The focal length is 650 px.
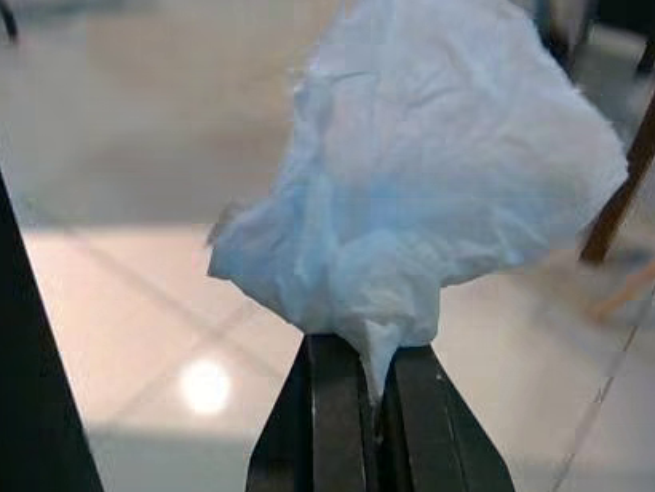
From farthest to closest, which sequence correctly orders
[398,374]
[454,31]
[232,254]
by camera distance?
[454,31] > [232,254] > [398,374]

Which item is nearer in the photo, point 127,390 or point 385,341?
point 385,341

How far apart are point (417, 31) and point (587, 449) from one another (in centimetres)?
98.5

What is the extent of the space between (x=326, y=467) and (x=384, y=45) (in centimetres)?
8.2

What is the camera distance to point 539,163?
0.353 feet

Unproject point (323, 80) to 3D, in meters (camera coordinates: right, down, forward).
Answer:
(-0.001, -0.030, 0.119)

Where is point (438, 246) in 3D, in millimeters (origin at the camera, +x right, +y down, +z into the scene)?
(17, 0, 102)

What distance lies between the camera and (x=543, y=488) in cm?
92.1

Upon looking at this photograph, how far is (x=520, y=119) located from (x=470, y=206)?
0.063 feet

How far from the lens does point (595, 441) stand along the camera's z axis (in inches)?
38.74

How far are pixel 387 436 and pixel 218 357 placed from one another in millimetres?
999

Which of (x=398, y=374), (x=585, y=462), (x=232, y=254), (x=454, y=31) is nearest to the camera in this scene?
(x=398, y=374)

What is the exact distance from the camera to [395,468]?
0.074 m

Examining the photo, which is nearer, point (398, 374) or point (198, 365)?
point (398, 374)

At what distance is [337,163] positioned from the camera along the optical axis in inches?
4.16

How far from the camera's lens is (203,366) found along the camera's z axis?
40.58 inches

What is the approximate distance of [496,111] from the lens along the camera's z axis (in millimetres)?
112

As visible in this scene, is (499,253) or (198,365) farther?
(198,365)

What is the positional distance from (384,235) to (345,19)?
5.4 centimetres

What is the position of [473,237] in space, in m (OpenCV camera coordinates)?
(0.023, -0.001, 0.105)

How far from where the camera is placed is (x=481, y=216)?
105 millimetres

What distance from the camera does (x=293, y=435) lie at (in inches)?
2.89

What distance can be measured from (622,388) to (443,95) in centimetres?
108.4
